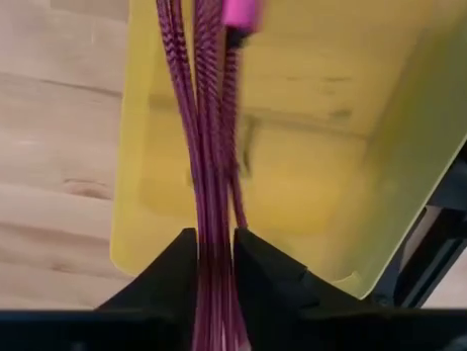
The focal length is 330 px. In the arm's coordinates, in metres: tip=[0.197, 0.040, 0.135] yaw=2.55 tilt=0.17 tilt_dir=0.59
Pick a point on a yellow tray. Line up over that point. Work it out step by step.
Yellow tray: at (375, 74)
Going straight down, the gripper lands at: (218, 240)
Offset right in the image ≈ 0.109 m
Offset up in the image ≈ 0.026 m
Image right, in the arm's axes = (cos(yaw), sin(yaw)) = (cos(2.55), sin(2.55)) = (-0.830, 0.558)
Image up, in the arm's axes = (-sin(yaw), cos(yaw)) = (-0.558, -0.830)
Move = offset right × image right + offset up × image up = 0.109 × (-0.830, 0.558) + 0.026 × (-0.558, -0.830) = (-0.105, 0.039) m
Goal = tip + move = (0.197, 0.040) + (-0.105, 0.039) = (0.092, 0.079) m
Length of the move = √((-0.105)² + 0.039²) = 0.112 m
Lined up to begin with (within 0.02 m)? 0.112 ≥ 0.02, so no
